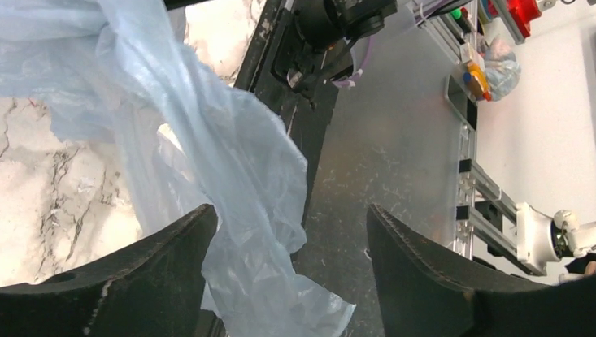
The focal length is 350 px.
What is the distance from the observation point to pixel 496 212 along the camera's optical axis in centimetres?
86.5

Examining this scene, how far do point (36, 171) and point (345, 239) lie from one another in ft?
1.159

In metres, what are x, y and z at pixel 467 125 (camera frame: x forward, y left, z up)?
(0.812, -0.397, 0.101)

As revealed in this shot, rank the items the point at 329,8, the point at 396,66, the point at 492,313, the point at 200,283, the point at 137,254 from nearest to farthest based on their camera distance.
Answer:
the point at 492,313 < the point at 137,254 < the point at 200,283 < the point at 329,8 < the point at 396,66

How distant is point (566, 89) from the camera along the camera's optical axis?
216.9cm

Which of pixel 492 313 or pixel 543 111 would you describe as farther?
pixel 543 111

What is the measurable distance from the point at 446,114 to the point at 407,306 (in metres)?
0.751

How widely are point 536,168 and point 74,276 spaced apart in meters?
2.551

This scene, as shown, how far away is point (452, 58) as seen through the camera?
829 millimetres

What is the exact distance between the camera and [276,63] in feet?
1.463

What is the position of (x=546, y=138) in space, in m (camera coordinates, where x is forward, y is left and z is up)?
(2.144, -1.560, 0.189)

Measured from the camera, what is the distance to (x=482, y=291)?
5.4 centimetres

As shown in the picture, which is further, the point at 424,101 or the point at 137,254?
the point at 424,101

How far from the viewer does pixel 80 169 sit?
29.4cm

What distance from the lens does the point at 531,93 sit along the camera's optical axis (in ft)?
7.578

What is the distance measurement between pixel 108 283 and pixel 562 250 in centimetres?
104.3

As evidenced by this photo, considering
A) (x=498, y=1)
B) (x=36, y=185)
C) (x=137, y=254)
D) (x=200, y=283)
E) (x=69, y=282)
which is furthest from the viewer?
(x=498, y=1)

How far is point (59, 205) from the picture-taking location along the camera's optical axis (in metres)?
0.281

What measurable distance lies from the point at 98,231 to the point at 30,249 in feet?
0.151

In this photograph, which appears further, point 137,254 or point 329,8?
point 329,8

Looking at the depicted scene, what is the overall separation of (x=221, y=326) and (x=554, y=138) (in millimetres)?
2448

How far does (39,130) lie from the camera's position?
280mm

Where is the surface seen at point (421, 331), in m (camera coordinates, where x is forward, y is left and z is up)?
(0.080, -0.029, -0.038)
